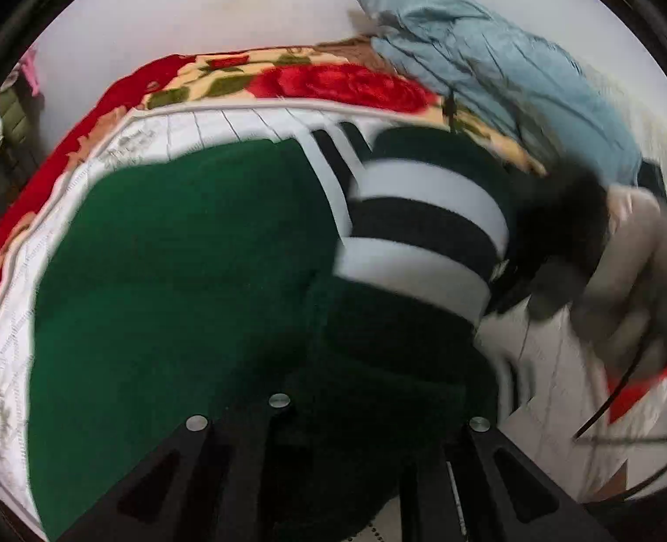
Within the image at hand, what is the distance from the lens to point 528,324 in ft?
0.723

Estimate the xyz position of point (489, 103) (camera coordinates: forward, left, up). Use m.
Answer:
(0.497, -0.393, 0.429)

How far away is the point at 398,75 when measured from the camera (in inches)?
25.57

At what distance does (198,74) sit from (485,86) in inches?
32.41

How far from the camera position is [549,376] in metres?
0.187

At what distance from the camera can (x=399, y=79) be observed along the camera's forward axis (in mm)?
605

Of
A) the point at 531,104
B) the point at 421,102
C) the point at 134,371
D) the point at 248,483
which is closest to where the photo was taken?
the point at 248,483

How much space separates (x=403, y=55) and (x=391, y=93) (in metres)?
0.257

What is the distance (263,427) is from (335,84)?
2.213 ft

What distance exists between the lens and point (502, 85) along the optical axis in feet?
1.402

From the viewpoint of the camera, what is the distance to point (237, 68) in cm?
61.4

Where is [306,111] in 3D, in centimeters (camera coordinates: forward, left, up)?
(44.4, 5.1, 30.2)

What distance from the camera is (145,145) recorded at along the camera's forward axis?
0.350 metres

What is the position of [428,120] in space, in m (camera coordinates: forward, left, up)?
(0.482, -0.200, 0.321)

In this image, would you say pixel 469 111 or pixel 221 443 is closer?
pixel 221 443

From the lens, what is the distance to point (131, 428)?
0.089 metres

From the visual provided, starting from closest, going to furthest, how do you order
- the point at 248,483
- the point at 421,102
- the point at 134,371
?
the point at 248,483, the point at 134,371, the point at 421,102

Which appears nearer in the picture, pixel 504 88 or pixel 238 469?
pixel 238 469

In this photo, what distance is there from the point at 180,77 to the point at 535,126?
3.290 feet

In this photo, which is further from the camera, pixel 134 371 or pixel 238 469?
pixel 134 371

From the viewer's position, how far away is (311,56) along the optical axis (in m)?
0.706

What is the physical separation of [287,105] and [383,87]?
262 millimetres

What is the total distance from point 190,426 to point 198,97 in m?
0.676
